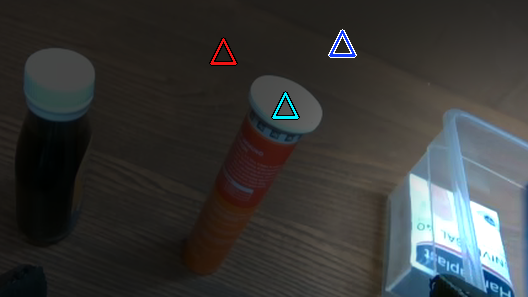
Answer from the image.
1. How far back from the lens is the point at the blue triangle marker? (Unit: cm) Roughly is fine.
60 cm
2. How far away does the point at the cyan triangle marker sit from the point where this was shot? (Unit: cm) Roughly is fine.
17 cm
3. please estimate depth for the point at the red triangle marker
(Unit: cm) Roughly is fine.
46 cm
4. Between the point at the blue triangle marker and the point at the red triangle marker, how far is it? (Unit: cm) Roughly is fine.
22 cm
